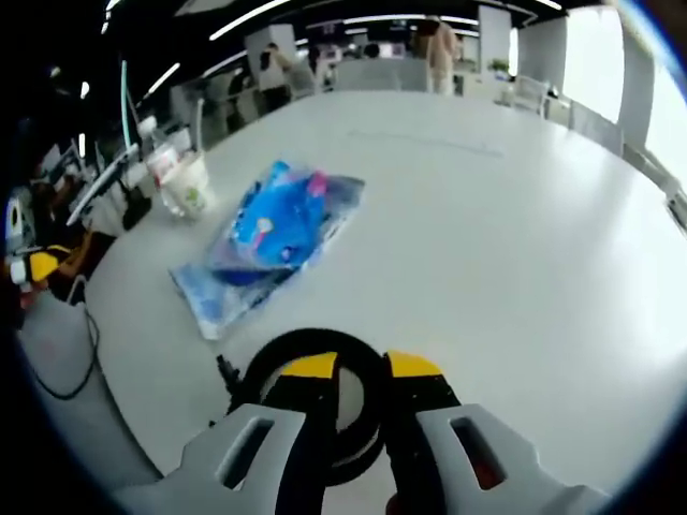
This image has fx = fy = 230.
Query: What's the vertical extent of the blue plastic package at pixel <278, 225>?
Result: 1.8in.
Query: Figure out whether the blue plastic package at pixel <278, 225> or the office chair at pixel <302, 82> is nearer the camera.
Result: The blue plastic package.
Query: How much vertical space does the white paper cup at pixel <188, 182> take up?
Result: 3.2in.
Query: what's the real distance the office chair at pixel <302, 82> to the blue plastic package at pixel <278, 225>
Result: 119.9in.
